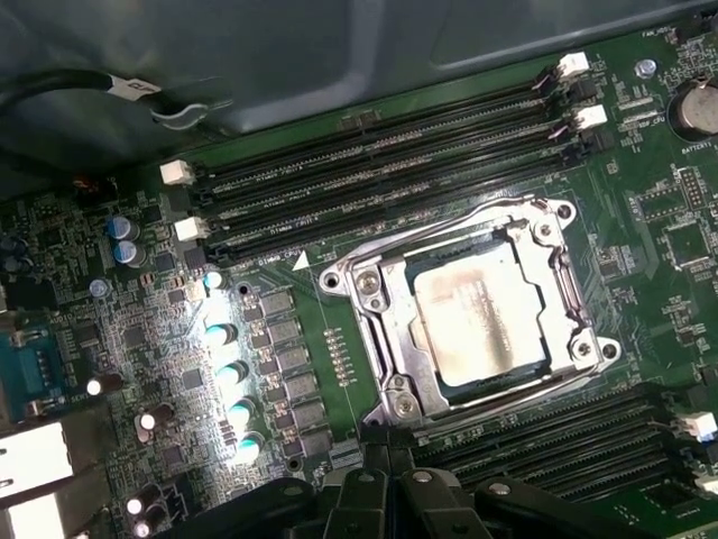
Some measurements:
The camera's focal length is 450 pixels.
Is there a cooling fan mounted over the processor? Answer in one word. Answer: No
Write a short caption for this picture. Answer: Gripper above a green circuit board
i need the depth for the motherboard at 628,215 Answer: around 17.6 cm
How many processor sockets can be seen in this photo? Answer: There is one processor socket.
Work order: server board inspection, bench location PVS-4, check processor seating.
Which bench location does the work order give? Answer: The work order gives bench location PVS-4.
